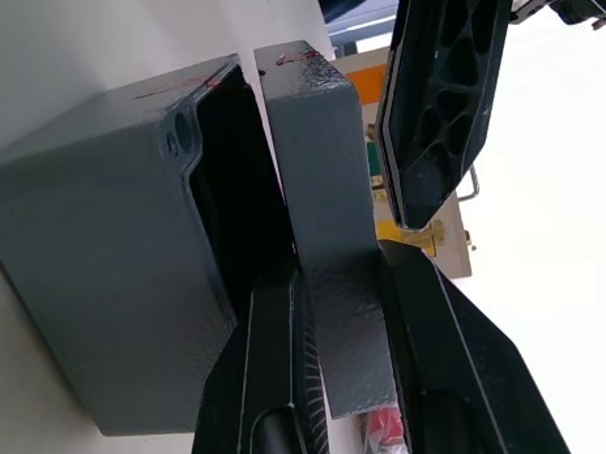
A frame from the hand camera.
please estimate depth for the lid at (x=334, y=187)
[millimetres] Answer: 86mm
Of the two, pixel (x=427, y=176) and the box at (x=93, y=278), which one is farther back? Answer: pixel (x=427, y=176)
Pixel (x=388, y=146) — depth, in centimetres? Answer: 14.3cm
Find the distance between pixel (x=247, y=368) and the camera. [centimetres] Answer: 6.8cm
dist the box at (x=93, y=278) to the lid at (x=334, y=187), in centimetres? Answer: 4.7cm
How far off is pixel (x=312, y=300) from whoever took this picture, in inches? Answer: 3.8in
